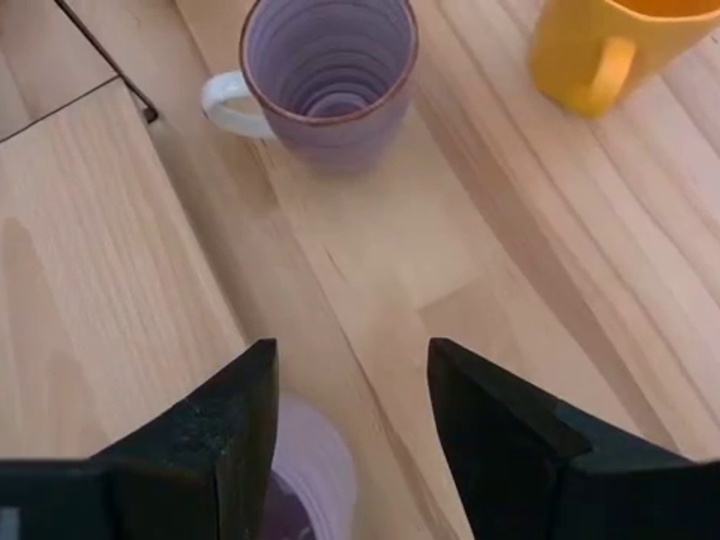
Point (x=698, y=261) is farther from the camera than point (x=45, y=378) by 0.04 metres.
Point (x=560, y=119) lies at roughly 0.33 metres from the camera.
Looking at point (x=497, y=359) and point (x=531, y=440), what sits nearer the lens is point (x=531, y=440).
The estimated distance from point (x=560, y=119) to point (x=531, y=440) is 0.31 metres.
In the real scene, point (x=497, y=359) and point (x=662, y=210) are separated by 0.14 metres, point to point.
From the viewpoint of this photo, point (x=662, y=210) is 0.31 metres away.
In this image, the depth of point (x=281, y=75) is roughly 0.26 metres.
Point (x=698, y=261) lies at a distance from point (x=45, y=378) of about 0.39 metres.
